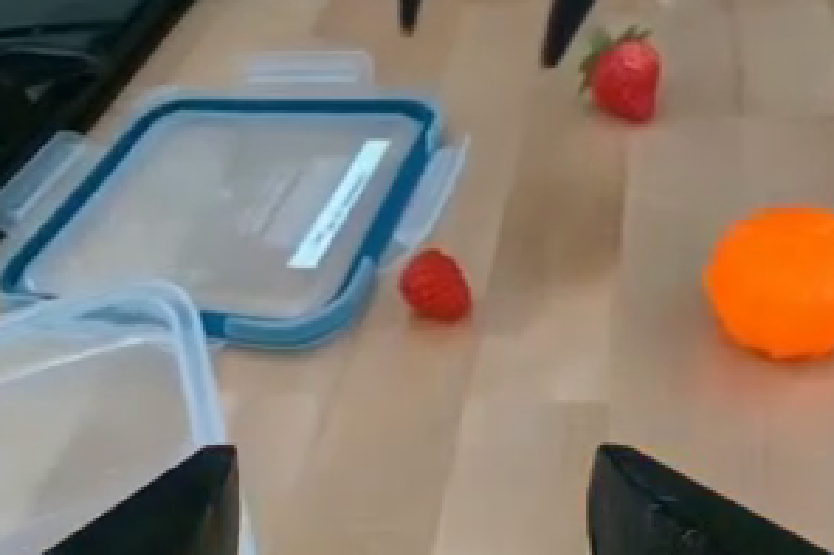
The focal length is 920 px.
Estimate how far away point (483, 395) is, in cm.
30.8
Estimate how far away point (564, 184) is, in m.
0.39
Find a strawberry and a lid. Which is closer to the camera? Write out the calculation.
Strawberry: at (432, 283), depth: about 33.4 cm
Lid: at (257, 192), depth: about 41.5 cm
Compare the depths: 33.4 < 41.5
Closer: strawberry
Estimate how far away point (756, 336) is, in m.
0.29
